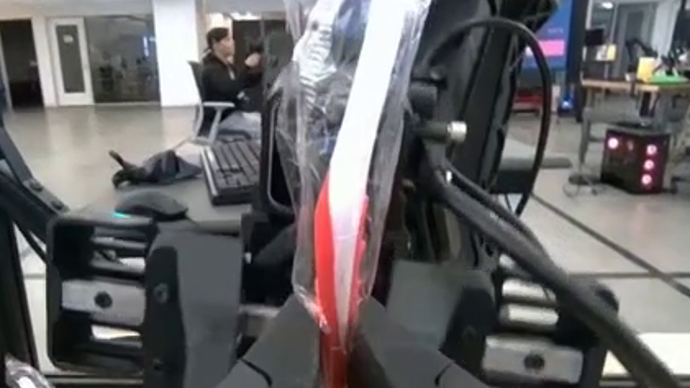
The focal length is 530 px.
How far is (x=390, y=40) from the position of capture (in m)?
0.099

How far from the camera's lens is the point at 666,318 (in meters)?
2.439

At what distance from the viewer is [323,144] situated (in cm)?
9.9

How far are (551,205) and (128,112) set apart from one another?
373.5 cm

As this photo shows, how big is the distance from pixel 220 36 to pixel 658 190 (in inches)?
141.75

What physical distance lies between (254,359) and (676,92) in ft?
16.420

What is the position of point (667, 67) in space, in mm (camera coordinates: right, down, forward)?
(2468, -964, 4499)

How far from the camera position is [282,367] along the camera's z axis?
0.233 ft

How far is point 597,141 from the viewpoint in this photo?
5.093 m

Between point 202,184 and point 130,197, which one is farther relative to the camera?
point 202,184

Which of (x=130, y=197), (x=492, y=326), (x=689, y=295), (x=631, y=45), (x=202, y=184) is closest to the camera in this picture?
(x=492, y=326)

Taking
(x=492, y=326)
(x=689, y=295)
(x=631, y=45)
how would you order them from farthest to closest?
(x=631, y=45)
(x=689, y=295)
(x=492, y=326)

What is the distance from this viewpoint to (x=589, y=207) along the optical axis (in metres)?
4.008

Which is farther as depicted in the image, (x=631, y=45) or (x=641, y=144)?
(x=631, y=45)

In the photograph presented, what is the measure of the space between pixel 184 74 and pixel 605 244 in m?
3.571

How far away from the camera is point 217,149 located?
119.2cm

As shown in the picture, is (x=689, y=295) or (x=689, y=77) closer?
(x=689, y=295)

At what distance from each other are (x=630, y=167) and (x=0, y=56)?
17.729ft

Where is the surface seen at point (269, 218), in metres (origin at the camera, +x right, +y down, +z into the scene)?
(-0.026, 0.008, 0.177)

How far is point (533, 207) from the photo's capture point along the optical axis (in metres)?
4.019

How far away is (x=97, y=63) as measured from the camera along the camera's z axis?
4.646 m

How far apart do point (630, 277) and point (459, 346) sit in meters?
3.068

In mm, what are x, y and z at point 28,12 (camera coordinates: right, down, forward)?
(-2779, -1608, 4472)
